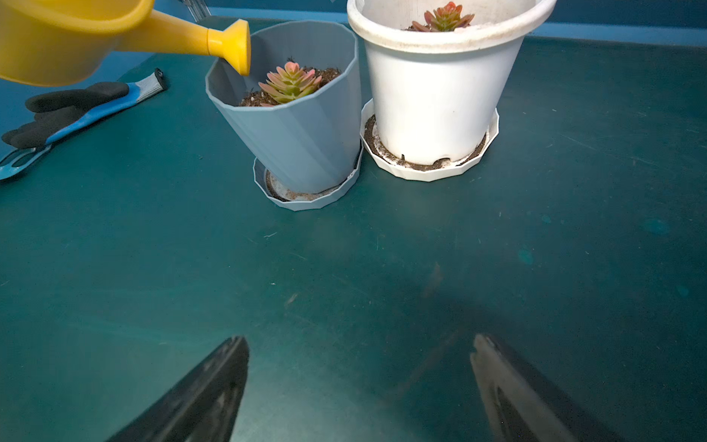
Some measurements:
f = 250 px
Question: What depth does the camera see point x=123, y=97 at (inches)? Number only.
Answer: 18.7

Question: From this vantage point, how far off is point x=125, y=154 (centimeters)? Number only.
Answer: 41.0

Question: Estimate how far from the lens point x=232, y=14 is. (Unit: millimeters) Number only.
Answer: 650

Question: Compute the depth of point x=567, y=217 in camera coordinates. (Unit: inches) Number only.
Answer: 10.2

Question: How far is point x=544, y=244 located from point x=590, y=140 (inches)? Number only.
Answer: 6.4

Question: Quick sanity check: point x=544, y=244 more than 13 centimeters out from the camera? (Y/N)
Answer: Y

